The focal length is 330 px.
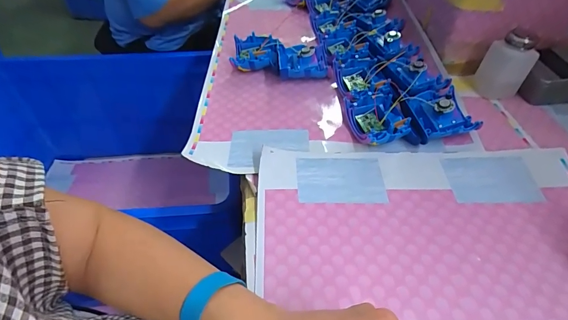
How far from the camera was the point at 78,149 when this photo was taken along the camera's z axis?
0.98 metres

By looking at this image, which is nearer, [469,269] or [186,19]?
[469,269]

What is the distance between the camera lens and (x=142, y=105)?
0.93 m

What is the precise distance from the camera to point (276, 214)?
38.3 centimetres

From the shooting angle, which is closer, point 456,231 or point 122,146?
point 456,231

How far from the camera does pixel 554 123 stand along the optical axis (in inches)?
19.78

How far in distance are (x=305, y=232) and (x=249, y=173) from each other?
4.35 inches

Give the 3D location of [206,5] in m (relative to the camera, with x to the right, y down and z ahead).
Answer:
(-0.207, -0.414, 0.881)

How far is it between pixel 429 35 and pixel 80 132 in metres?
0.93

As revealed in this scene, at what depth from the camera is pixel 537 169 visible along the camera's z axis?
0.44 m

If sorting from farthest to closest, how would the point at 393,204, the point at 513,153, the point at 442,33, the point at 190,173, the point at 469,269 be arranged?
the point at 190,173 → the point at 442,33 → the point at 513,153 → the point at 393,204 → the point at 469,269

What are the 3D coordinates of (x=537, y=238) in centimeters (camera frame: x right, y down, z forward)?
(28.5, 8.8, 37.7)

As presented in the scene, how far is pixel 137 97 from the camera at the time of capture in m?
0.91

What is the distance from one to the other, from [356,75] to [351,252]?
0.30m

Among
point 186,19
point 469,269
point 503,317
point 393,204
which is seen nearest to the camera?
point 503,317

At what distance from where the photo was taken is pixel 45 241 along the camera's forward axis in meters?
0.21

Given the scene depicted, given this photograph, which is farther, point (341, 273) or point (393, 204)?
point (393, 204)

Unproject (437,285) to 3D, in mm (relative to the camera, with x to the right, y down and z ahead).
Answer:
(154, 126, 338)

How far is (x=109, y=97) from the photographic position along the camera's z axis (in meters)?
0.90

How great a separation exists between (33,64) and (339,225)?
845mm

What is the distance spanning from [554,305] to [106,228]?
1.395 ft

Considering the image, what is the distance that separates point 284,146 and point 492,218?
0.27 m

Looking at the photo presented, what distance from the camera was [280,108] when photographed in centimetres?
50.8
